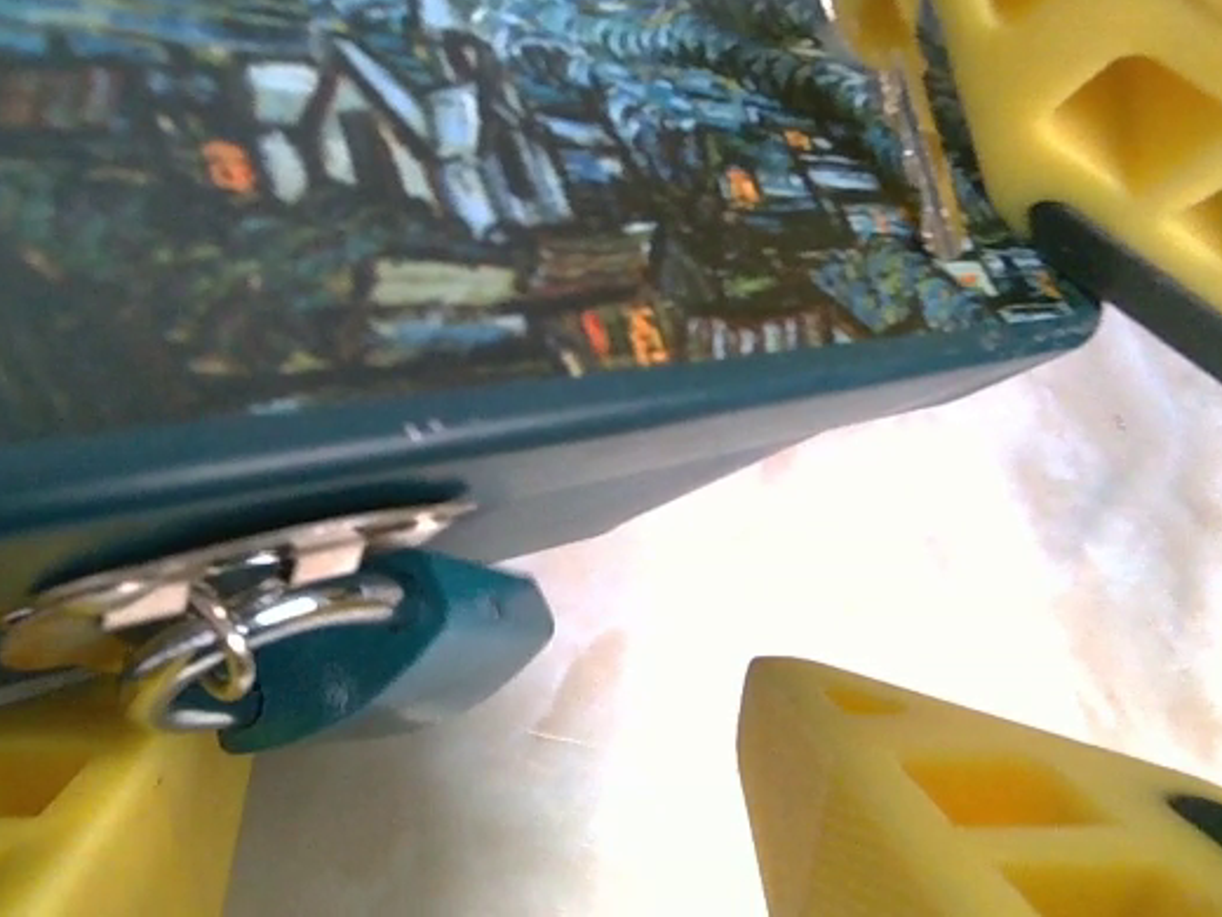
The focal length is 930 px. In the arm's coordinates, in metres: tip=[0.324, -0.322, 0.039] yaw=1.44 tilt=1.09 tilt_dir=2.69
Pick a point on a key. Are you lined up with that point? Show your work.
Key: at (915, 116)
Spot straight below the gripper: (393, 731)
Gap right in the image ≈ 0.007 m
Gap up in the image ≈ 0.037 m
Image right, in the arm's axes = (cos(yaw), sin(yaw)) = (cos(1.44), sin(1.44)) = (0.130, 0.991)
Image up, in the arm's axes = (-sin(yaw), cos(yaw)) = (-0.991, 0.130)
Move = gap right × image right + gap up × image up = 0.007 × (0.130, 0.991) + 0.037 × (-0.991, 0.130) = (-0.036, 0.012) m
New position = tip + move = (0.324, -0.322) + (-0.036, 0.012) = (0.288, -0.310) m
Length of the move = √((-0.036)² + 0.012²) = 0.038 m
Lined up (within 0.02 m)? 0.038 ≥ 0.02, so no
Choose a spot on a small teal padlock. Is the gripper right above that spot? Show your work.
Small teal padlock: at (398, 643)
Spot straight below the gripper: (393, 731)
Gap right in the image ≈ -0.022 m
Gap up in the image ≈ -0.003 m
Image right, in the arm's axes = (cos(yaw), sin(yaw)) = (cos(1.44), sin(1.44)) = (0.130, 0.991)
Image up, in the arm's axes = (-sin(yaw), cos(yaw)) = (-0.991, 0.130)
Move = gap right × image right + gap up × image up = -0.022 × (0.130, 0.991) + (-0.003) × (-0.991, 0.130) = (0.000, -0.022) m
New position = tip + move = (0.324, -0.322) + (0.000, -0.022) = (0.324, -0.344) m
Length of the move = √(0.000² + (-0.022)²) = 0.022 m
Lined up (within 0.02 m)? 0.022 ≥ 0.02, so no
